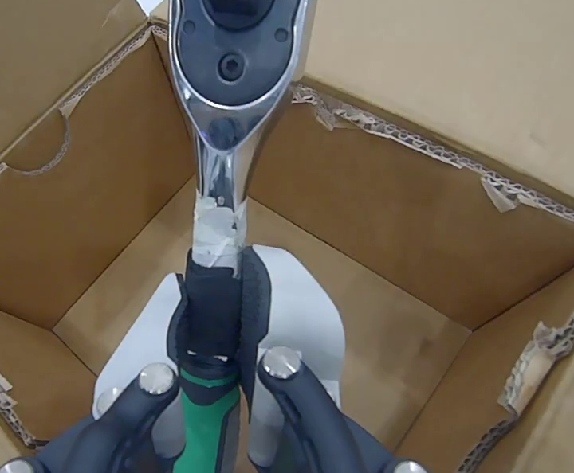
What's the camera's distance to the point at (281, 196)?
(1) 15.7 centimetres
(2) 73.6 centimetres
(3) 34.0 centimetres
(3)
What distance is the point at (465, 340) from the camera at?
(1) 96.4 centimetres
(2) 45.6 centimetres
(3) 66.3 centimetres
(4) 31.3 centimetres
(4)
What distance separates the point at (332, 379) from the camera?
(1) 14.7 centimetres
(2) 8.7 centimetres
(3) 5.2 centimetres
(2)
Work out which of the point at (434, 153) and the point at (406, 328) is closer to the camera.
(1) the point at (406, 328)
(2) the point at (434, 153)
(2)
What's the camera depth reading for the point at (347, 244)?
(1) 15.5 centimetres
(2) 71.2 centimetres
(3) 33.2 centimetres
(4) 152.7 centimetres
(3)
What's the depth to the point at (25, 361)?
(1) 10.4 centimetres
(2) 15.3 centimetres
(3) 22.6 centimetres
(3)
